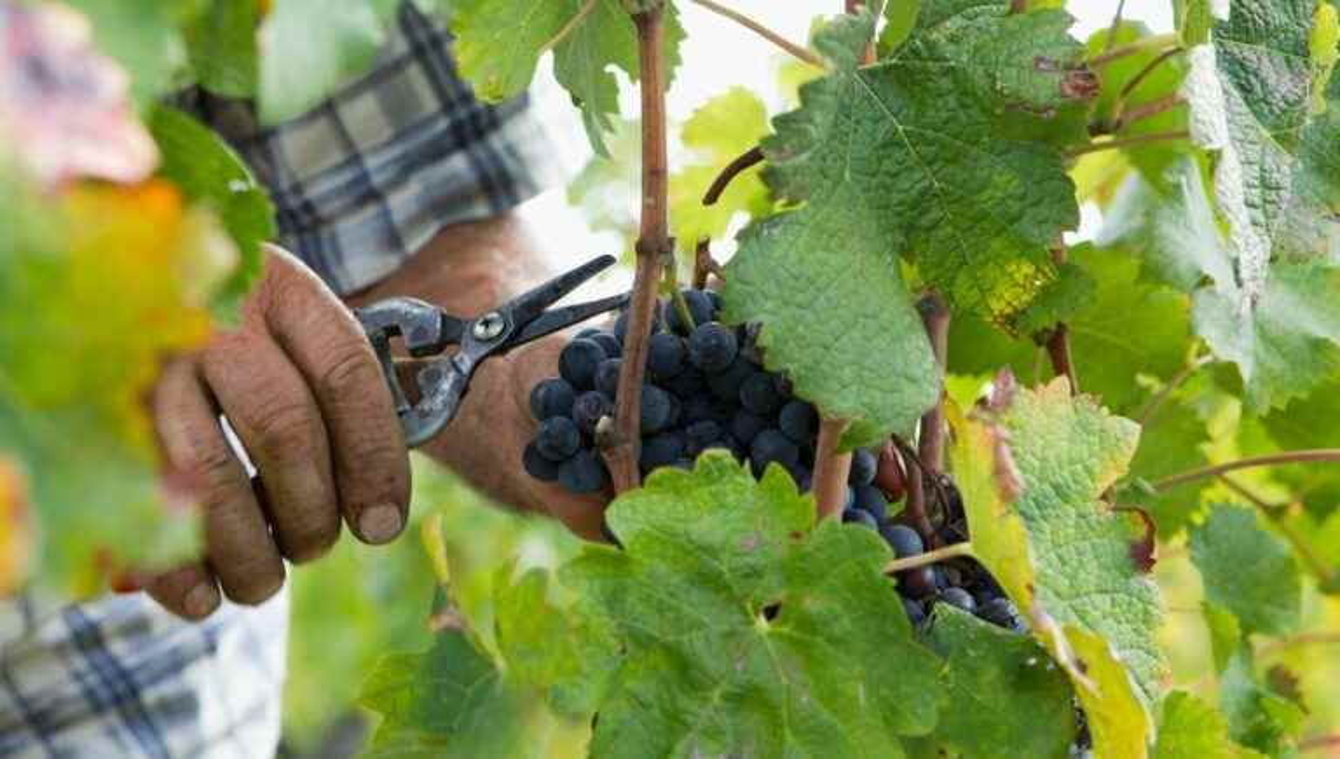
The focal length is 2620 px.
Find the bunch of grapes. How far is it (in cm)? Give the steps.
Location: (744, 426)
Opposite edges: (562, 353), (1023, 625)
Size in pixels = √((1023 − 562)² + (625 − 353)²) = 535 px
Real size ≈ 14.7 cm
Depth = focal length × real size / size in pixels = 2620 × 14.7 / 535 = 72.0 cm
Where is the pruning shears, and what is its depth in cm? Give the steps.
Location: (470, 341)
Opposite edges: (386, 379), (613, 264)
Size in pixels = √((613 − 386)² + (379 − 264)²) = 254 px
Real size ≈ 7.8 cm
Depth = focal length × real size / size in pixels = 2620 × 7.8 / 254 = 80.5 cm
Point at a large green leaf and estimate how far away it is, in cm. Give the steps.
Location: (941, 147)
Opposite edges: (801, 98), (1073, 192)
Size in pixels = √((1073 − 801)² + (192 − 98)²) = 288 px
Real size ≈ 7.4 cm
Depth = focal length × real size / size in pixels = 2620 × 7.4 / 288 = 67.3 cm
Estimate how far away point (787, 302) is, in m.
0.66
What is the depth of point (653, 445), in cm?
71.2
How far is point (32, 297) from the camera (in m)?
0.44
